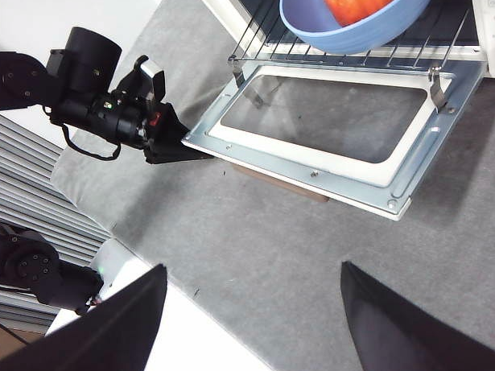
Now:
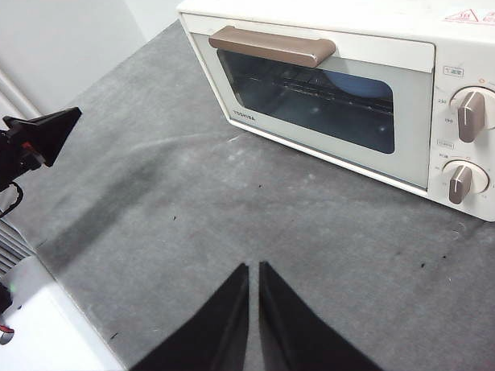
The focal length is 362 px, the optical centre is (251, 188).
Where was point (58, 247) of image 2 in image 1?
[130, 225]
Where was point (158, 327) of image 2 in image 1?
[233, 277]
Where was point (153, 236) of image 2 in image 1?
[208, 194]
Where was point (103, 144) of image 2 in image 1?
hidden
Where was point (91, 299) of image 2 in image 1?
[169, 264]
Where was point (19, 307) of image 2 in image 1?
[110, 285]
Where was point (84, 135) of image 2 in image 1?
hidden
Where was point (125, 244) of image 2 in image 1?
[185, 208]
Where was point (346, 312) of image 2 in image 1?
[418, 223]
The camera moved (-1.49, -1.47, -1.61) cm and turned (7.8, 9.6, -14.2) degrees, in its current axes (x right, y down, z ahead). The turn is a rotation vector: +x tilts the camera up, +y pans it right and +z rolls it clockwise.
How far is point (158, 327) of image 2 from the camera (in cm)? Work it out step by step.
In image 1: (233, 277)
Lens distortion: small
With the camera's turn undone = (233, 277) rotated by (-7.8, -9.6, 14.2) degrees = (140, 319)
Parallax in x = 140 - 158 = -18 px
Pixels from centre = 140 - 251 = -111 px
Depth = (focal length × move right - pixels from centre × move ahead) / parallax = (362 × (-1.49) - (-111) × (-1.61)) / (-18) = (-539.38 - 178.71) / (-18) = -718.09 / (-18) = 39.9 cm
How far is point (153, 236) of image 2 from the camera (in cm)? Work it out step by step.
In image 1: (208, 194)
Lens distortion: small
With the camera's turn undone = (208, 194) rotated by (-7.8, -9.6, 14.2) degrees = (138, 225)
Parallax in x = 138 - 153 = -15 px
Pixels from centre = 138 - 251 = -113 px
Depth = (focal length × move right - pixels from centre × move ahead) / parallax = (362 × (-1.49) - (-113) × (-1.61)) / (-15) = (-539.38 - 181.93) / (-15) = -721.31 / (-15) = 48.1 cm
